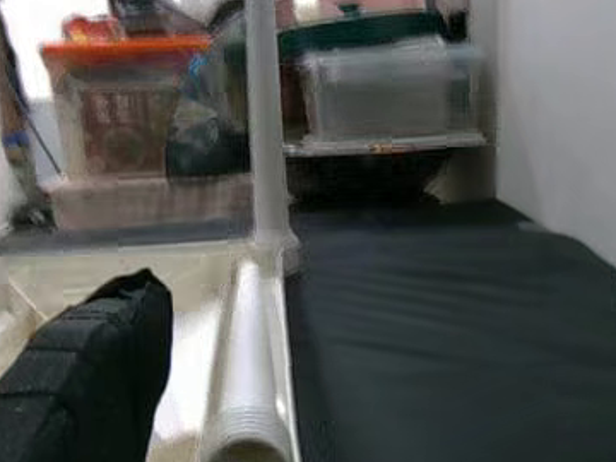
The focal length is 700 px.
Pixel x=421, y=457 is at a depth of 377 mm.
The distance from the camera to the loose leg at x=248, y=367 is 427 mm.
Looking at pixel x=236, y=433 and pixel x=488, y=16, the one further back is pixel x=488, y=16.
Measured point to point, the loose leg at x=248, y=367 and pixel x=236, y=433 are 88 mm apart.
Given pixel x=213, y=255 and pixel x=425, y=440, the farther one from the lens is pixel x=213, y=255.
